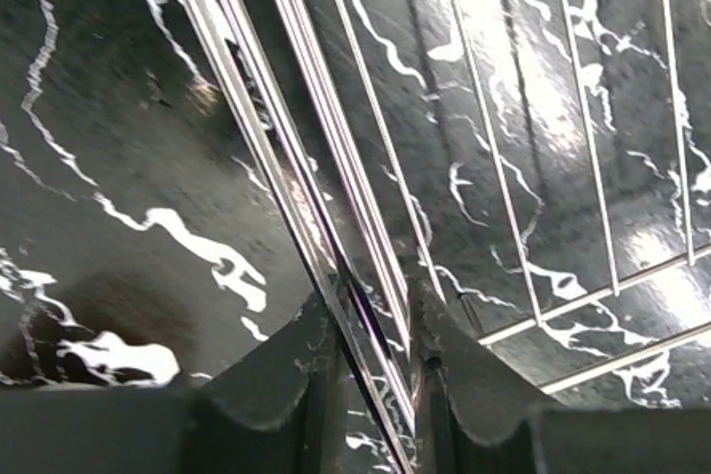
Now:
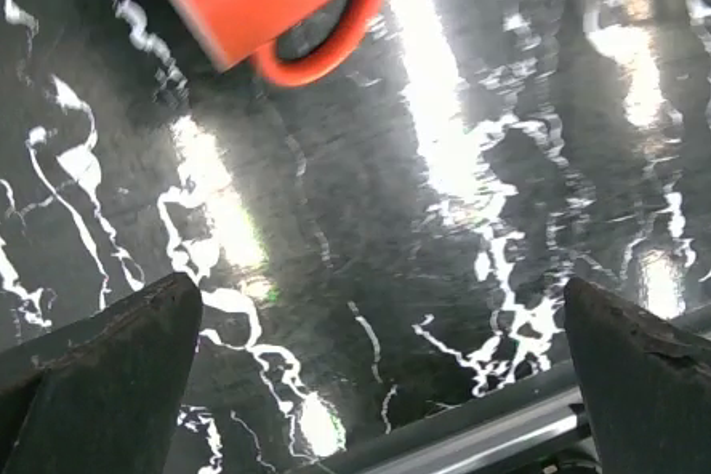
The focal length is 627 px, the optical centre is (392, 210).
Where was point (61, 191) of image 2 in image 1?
out of view
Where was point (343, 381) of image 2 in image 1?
out of view
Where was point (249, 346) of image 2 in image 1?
out of view
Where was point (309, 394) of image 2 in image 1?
out of view
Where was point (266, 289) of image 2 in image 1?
out of view
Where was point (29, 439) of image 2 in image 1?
on the gripper
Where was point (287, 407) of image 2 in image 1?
out of view
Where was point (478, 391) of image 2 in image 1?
out of view
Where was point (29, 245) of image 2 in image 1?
out of view
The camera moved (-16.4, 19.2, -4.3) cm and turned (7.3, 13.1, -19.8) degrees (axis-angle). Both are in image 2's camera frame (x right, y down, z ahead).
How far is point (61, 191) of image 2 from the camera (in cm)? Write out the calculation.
In image 1: out of view, so can't triangulate
Depth ≈ 25.4 cm
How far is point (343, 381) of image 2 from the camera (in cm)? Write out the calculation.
In image 1: out of view, so can't triangulate
Depth ≈ 32.8 cm
